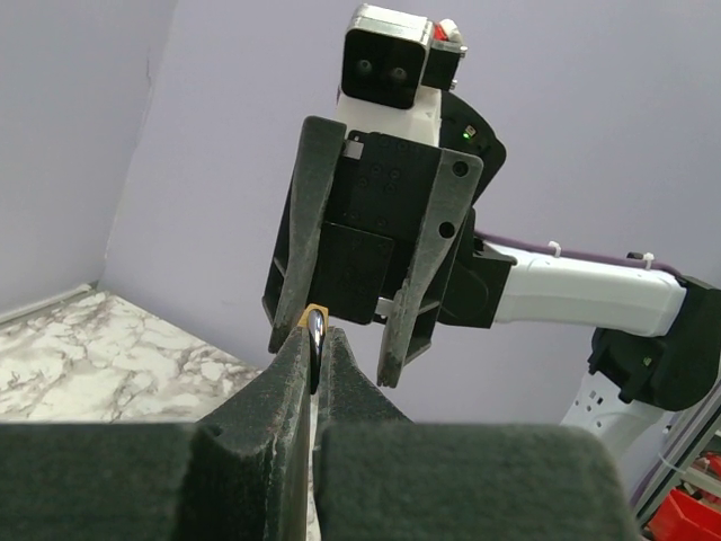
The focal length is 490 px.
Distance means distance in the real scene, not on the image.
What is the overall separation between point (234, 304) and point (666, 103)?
0.758 metres

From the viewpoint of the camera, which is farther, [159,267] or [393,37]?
[159,267]

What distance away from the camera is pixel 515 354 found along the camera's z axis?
2.725 ft

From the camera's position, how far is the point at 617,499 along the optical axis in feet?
0.107

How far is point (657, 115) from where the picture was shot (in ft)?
2.330

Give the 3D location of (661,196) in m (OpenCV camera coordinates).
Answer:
(0.444, -0.109, 0.733)

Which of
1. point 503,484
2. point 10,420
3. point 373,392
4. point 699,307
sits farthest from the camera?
point 10,420

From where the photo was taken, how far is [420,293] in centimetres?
21.2

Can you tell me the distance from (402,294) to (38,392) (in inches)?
23.84

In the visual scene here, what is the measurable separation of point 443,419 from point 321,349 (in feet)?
2.653

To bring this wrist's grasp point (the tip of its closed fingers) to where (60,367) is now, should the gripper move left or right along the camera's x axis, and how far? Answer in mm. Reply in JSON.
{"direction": "left", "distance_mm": 409}

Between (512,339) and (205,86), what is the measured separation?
0.673 metres

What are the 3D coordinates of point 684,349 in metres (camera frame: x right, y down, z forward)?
(0.280, 0.069, 0.429)

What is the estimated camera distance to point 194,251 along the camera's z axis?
895mm

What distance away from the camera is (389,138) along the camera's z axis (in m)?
0.249

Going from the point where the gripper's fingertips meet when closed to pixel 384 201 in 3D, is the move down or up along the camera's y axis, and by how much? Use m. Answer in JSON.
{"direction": "up", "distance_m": 0.056}

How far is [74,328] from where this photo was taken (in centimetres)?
75.9

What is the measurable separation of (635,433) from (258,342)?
0.622 meters

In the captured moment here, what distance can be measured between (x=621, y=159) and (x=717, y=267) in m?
0.217

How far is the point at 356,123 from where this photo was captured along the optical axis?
270 millimetres

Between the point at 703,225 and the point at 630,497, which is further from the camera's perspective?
the point at 630,497

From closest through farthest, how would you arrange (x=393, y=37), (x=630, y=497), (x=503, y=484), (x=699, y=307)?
(x=503, y=484)
(x=393, y=37)
(x=699, y=307)
(x=630, y=497)

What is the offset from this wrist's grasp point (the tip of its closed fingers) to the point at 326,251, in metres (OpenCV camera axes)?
(-0.006, -0.030, 0.110)

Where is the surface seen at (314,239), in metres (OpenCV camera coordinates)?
(-0.021, -0.014, 0.227)

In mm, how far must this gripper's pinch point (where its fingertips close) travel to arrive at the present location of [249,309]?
777

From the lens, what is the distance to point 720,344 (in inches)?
17.14
